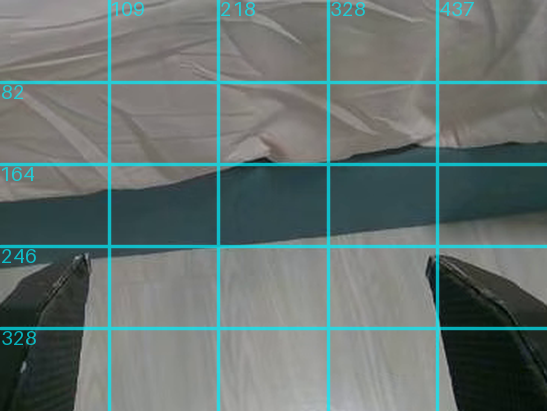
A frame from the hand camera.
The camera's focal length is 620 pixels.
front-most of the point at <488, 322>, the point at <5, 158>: The point at <488, 322>
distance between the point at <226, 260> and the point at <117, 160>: 0.29 m
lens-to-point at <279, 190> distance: 0.71 m
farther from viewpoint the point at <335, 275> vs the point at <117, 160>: The point at <335, 275>
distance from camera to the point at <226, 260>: 0.83 m
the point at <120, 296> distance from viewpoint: 0.79 m
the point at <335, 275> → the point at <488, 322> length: 0.74 m
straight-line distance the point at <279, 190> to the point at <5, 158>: 0.30 m
